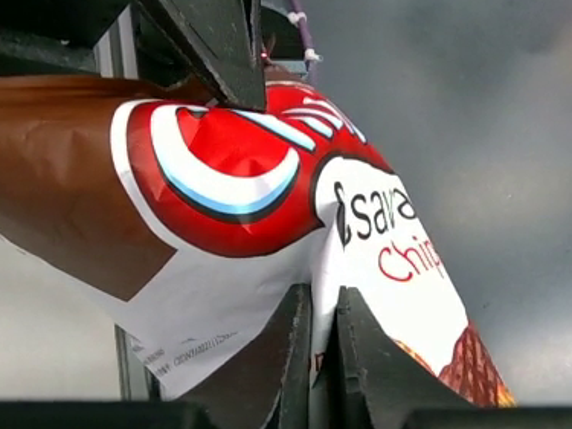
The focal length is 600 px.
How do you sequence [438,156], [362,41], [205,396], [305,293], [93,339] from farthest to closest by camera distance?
[362,41] → [438,156] → [93,339] → [305,293] → [205,396]

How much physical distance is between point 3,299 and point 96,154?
0.265m

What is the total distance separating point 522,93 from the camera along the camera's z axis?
1.749 feet

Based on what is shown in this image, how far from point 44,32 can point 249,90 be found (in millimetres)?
119

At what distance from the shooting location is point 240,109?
0.528 ft

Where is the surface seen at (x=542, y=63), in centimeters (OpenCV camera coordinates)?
(24.9, -14.7, 56.0)

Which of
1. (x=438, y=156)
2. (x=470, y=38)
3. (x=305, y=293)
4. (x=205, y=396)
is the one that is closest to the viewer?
(x=205, y=396)

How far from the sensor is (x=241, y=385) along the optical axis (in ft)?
0.280

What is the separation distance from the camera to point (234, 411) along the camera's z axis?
0.074 meters

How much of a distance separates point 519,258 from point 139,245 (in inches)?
14.83

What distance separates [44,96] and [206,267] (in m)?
0.053

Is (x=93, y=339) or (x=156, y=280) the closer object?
(x=156, y=280)

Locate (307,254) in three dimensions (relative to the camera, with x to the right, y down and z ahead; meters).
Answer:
(0.005, 0.009, 0.136)

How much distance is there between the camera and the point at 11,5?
0.222 m

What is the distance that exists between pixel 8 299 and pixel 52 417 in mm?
359

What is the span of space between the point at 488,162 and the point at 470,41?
0.137 metres

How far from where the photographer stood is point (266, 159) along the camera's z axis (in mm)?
138

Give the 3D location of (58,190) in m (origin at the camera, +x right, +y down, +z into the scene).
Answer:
(-0.049, -0.005, 0.133)

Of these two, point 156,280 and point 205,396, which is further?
point 156,280

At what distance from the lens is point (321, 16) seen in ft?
1.718

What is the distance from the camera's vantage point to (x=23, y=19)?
0.230 meters

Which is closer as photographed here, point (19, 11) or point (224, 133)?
point (224, 133)

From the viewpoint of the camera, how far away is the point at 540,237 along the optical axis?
0.460m
